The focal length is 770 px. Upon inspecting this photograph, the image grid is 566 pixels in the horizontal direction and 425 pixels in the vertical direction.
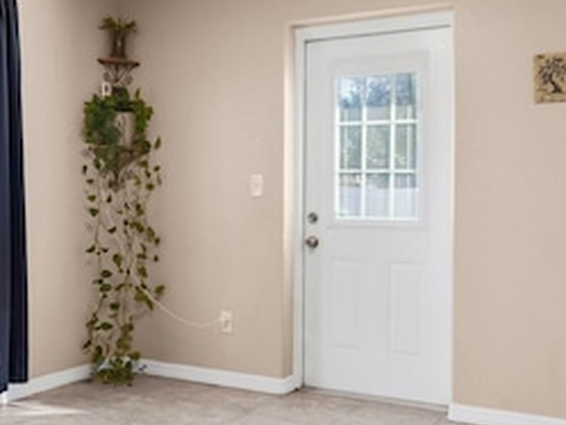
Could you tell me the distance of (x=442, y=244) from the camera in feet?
14.0

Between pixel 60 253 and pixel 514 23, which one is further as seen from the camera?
pixel 60 253

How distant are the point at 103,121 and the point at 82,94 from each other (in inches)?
9.3

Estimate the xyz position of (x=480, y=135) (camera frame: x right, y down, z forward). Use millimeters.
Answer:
(998, -395, 4009)

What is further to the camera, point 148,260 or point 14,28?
point 148,260

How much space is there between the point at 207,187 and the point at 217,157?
0.20 metres

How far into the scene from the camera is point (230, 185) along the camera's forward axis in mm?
4737

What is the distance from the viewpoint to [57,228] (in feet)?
15.1

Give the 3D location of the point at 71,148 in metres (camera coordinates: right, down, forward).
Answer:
(-1.32, -0.40, 4.71)

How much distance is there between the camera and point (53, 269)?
15.0 feet

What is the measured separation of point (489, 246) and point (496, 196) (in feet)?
0.84

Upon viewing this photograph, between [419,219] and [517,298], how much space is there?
0.70 metres

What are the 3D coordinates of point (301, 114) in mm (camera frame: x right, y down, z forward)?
(101, -590, 4664)

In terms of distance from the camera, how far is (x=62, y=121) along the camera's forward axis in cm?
463

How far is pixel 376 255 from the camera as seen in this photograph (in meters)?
4.47

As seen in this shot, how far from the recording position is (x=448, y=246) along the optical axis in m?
4.26

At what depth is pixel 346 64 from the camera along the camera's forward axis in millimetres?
4536

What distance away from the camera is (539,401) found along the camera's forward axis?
153 inches

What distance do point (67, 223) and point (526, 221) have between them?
265 centimetres

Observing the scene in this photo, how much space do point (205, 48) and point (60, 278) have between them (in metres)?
1.68

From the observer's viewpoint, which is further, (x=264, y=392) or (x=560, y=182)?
(x=264, y=392)
